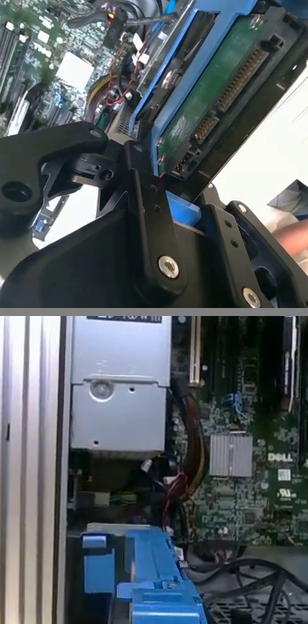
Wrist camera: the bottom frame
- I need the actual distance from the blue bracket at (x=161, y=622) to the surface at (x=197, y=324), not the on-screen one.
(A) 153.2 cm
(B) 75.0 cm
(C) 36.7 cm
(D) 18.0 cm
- C
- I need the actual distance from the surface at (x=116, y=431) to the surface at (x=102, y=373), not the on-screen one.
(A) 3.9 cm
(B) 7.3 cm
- A
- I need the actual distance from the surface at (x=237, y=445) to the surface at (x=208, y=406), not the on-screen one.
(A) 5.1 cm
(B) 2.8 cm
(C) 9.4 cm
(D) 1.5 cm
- A
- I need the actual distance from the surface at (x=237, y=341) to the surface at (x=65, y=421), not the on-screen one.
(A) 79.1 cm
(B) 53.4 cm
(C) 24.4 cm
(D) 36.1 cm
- C
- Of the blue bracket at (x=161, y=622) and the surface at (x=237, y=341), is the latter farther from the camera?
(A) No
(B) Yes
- B
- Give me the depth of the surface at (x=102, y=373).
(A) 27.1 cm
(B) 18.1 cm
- A
